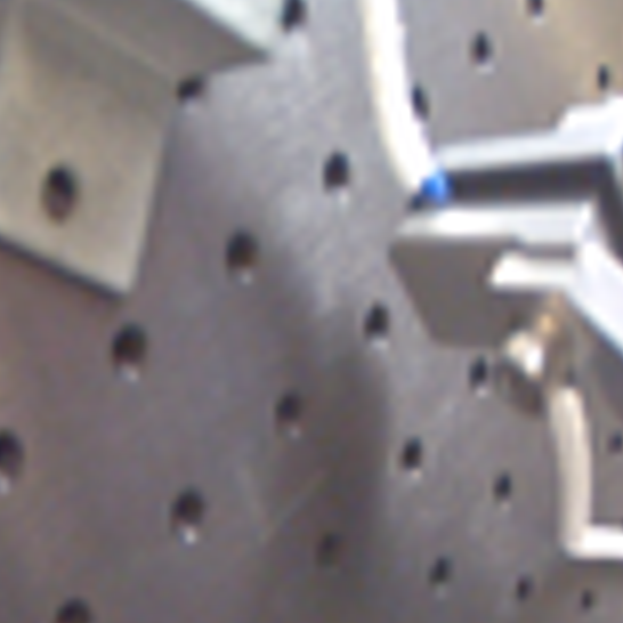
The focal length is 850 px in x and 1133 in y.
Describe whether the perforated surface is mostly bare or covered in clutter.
The perforated surface is mostly bare.

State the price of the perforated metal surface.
can't tell from the photo

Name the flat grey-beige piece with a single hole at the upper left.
a metal bracket

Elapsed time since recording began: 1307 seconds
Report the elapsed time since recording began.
1307 seconds

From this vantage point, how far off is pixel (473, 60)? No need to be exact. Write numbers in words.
Seven inches.

